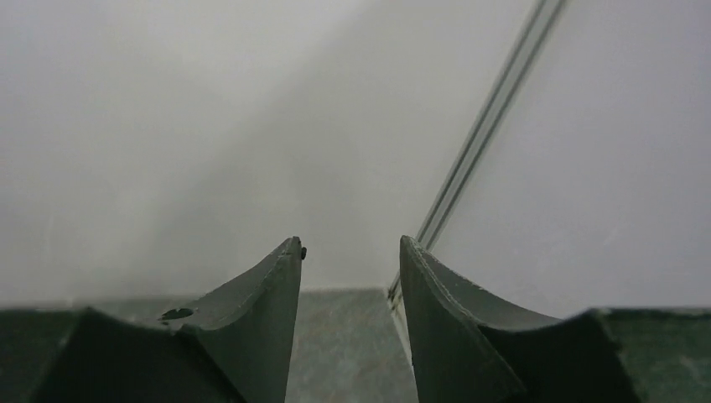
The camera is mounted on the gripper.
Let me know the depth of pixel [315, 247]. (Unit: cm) Around 68.8 cm.
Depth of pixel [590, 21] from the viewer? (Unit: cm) Around 43.6 cm.
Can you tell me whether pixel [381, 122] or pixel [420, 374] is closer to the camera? Pixel [420, 374].
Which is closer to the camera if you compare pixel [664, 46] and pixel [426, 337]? Pixel [426, 337].
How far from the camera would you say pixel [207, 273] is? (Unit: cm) Around 65.9 cm.
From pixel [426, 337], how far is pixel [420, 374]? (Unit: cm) Around 1.6 cm.
